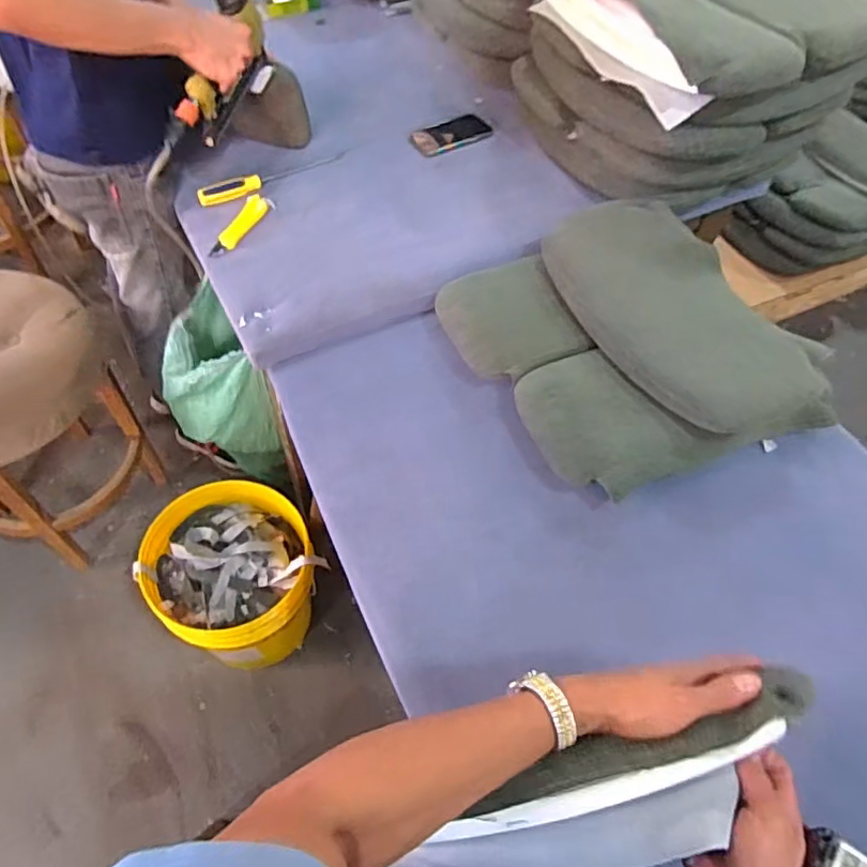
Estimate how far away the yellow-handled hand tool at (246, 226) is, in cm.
104.9
